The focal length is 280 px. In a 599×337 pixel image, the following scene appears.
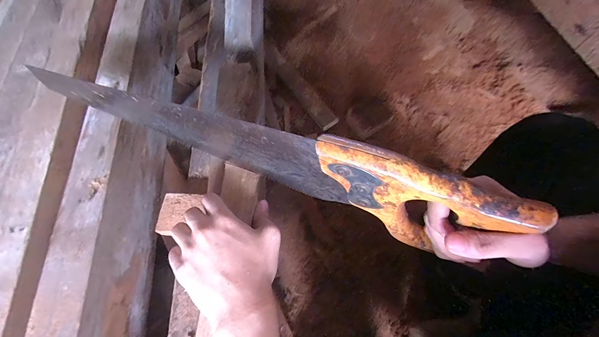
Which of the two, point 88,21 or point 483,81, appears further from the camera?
point 483,81

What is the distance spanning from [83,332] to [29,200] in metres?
0.177

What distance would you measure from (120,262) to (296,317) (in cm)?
39.9

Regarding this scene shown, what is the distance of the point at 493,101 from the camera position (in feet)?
2.909

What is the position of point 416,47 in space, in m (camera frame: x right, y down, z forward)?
(0.425, -0.440, 1.016)

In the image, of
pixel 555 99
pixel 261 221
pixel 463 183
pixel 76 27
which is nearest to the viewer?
pixel 463 183

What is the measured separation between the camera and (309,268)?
673 millimetres

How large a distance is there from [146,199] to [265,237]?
283 mm

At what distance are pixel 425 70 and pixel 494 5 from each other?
17.59 inches

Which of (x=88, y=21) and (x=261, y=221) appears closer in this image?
(x=261, y=221)

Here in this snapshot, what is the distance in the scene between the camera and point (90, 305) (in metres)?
0.297

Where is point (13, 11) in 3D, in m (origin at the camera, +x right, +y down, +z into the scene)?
(-0.541, -0.296, 0.528)

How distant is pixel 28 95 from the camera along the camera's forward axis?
0.422 metres

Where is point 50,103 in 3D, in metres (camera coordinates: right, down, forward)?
(-0.367, -0.096, 0.412)

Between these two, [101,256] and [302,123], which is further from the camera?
[302,123]

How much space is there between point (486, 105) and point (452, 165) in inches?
10.15

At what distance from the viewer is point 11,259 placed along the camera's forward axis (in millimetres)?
308

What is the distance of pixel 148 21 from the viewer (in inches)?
20.86

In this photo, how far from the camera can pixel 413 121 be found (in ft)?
2.879

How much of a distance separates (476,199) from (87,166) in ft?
1.428

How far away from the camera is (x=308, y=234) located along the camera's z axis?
27.31 inches

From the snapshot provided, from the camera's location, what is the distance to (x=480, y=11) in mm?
1104

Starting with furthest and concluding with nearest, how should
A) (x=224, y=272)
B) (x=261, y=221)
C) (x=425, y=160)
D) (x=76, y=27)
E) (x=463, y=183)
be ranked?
(x=425, y=160)
(x=76, y=27)
(x=261, y=221)
(x=224, y=272)
(x=463, y=183)
